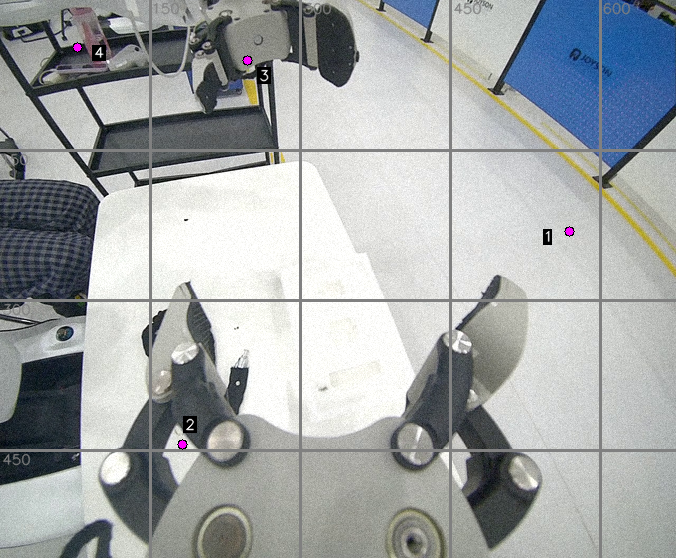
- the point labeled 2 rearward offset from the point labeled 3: 17.9cm
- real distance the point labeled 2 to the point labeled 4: 139.3cm
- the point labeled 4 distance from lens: 83.2cm
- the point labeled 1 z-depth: 156.5cm
